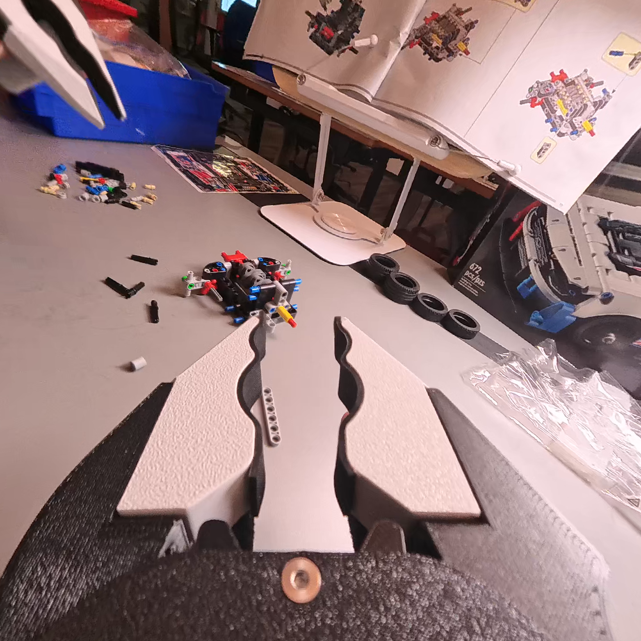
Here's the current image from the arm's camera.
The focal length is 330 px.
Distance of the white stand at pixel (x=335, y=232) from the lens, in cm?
It's 52.0 cm away.
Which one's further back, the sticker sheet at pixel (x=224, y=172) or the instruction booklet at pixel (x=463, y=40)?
Looks like the sticker sheet.
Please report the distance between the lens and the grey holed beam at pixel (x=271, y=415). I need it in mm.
Depth: 224 mm.
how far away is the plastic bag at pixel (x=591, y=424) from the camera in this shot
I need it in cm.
Roughly 32.5 cm from the viewpoint.
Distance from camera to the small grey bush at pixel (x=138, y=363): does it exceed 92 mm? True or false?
True
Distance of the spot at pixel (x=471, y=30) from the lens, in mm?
The camera is 370 mm from the spot at pixel (x=471, y=30).
